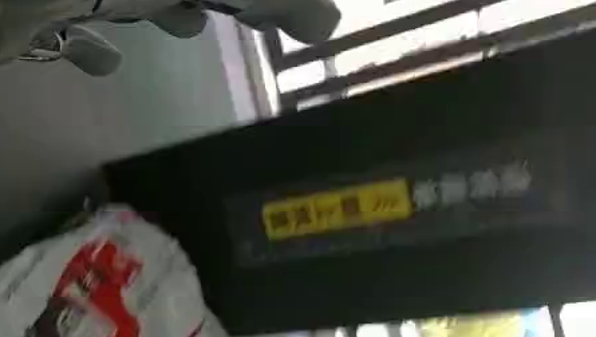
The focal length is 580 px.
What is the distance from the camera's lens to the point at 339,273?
380 mm

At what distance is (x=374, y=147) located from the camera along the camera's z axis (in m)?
0.36

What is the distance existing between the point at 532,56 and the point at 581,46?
0.90 inches

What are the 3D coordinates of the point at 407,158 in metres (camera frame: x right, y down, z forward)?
(0.063, -0.006, 0.357)

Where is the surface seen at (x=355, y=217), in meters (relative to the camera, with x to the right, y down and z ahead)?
(0.034, 0.031, 0.371)

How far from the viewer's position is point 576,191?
1.094 feet

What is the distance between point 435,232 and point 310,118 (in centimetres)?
10.2

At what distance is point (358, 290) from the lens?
14.91 inches

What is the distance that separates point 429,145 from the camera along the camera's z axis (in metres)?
0.35

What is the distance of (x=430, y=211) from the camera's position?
35.7 centimetres

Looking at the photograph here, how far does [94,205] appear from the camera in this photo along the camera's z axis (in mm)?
430

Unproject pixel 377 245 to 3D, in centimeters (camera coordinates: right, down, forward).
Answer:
(4.7, 4.8, 37.0)

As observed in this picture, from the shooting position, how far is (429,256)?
0.36 m

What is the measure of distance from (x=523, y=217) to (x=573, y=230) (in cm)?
2.5

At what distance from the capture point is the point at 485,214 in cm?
34.8
